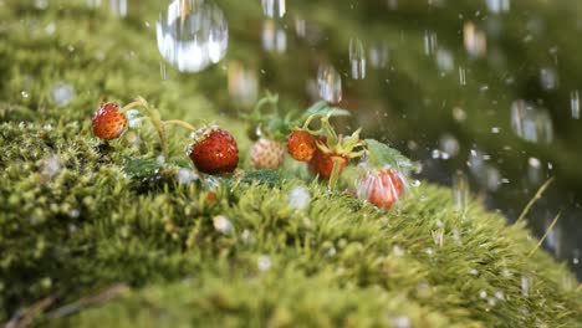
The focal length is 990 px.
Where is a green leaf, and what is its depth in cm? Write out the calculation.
Position in the image: (387, 155)
Opposite edges: (367, 147), (414, 167)
Size in the image = sqrt((414 - 367)^2 + (167 - 147)^2) = 51 px
Real size ≈ 1.2 cm
Distance = focal length * real size / size in the image = 990 * 1.2 / 51 = 23.3 cm
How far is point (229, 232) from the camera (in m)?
0.211
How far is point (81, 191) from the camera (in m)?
0.216
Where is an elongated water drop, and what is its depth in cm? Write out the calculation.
Position in the image: (460, 191)
Opposite edges: (459, 172), (461, 211)
Size in the image = sqrt((461 - 459)^2 + (211 - 172)^2) = 39 px
Real size ≈ 1.2 cm
Distance = focal length * real size / size in the image = 990 * 1.2 / 39 = 30.5 cm
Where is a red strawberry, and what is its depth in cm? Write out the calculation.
Position in the image: (215, 152)
Opposite edges: (189, 152), (238, 153)
Size in the image = sqrt((238 - 189)^2 + (153 - 152)^2) = 49 px
Real size ≈ 1.1 cm
Distance = focal length * real size / size in the image = 990 * 1.1 / 49 = 22.2 cm
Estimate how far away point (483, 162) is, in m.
0.377
